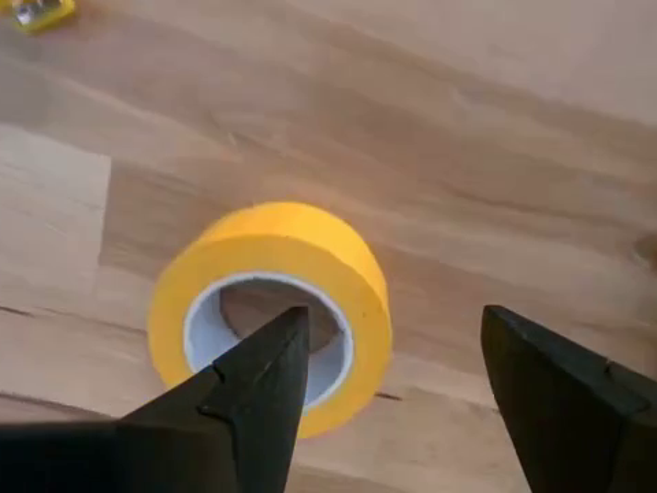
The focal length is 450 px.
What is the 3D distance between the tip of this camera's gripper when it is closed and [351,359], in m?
0.017

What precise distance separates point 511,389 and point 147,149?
0.109m

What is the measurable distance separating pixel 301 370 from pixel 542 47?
97 millimetres

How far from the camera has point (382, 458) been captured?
0.506 feet

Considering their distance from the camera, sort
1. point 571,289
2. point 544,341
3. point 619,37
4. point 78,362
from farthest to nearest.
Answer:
point 78,362
point 571,289
point 619,37
point 544,341

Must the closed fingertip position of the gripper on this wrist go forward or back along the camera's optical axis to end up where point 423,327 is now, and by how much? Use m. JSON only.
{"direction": "forward", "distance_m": 0.028}

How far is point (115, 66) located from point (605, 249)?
5.62 inches

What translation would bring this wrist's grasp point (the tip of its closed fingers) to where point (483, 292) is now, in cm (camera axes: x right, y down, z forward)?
(2.8, -0.5, 2.2)

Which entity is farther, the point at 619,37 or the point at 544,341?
the point at 619,37

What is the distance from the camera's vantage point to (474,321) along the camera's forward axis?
0.133 metres

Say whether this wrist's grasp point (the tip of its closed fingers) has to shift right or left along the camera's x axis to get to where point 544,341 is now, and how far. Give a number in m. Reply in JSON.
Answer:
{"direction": "right", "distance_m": 0.022}

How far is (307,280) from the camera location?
10.6 cm

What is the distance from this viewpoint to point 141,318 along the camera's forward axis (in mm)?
142

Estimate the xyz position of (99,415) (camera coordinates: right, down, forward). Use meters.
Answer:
(-0.078, 0.058, 0.156)

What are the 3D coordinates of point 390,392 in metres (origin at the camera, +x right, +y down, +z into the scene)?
(0.021, 0.048, 0.145)

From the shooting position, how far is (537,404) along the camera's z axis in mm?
77

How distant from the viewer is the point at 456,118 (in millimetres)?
114

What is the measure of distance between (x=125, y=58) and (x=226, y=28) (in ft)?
0.090

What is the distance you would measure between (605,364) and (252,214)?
0.282ft

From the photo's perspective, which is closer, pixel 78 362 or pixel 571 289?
pixel 571 289

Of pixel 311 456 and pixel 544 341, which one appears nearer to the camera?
pixel 544 341

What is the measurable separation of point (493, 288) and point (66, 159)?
0.127 meters

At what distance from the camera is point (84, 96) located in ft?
0.394

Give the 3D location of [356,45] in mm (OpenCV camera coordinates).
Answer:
(7, -50, 110)

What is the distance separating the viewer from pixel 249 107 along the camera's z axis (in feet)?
0.385

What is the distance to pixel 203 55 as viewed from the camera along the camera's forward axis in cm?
11.4

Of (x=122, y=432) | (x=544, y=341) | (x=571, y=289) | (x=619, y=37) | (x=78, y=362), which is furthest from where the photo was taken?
(x=78, y=362)
